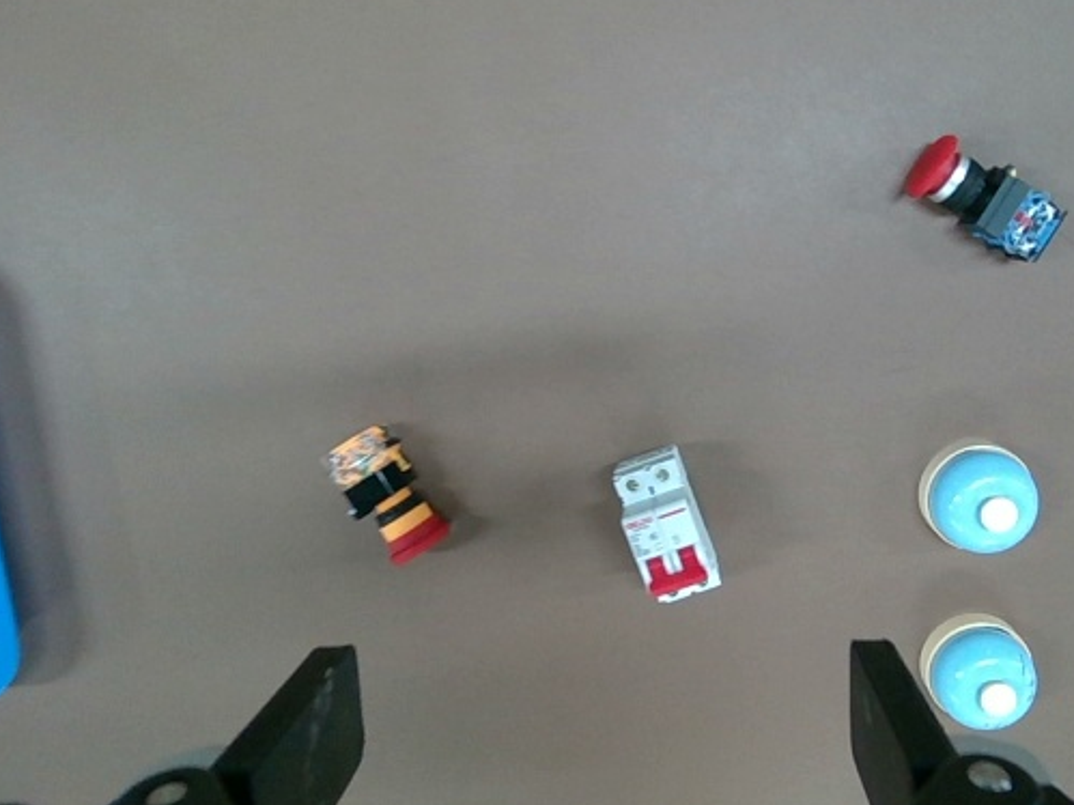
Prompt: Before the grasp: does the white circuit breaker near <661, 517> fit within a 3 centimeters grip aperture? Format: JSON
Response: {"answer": false}

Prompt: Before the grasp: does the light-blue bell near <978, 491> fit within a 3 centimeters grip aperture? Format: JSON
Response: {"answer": false}

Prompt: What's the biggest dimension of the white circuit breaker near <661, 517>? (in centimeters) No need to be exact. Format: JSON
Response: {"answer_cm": 8}

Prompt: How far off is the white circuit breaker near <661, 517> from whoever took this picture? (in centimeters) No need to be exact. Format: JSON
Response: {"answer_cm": 43}

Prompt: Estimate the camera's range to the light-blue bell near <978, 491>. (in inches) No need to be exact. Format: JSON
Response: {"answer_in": 18}

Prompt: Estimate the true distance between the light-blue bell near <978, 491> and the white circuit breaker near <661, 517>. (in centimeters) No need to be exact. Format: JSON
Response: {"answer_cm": 18}

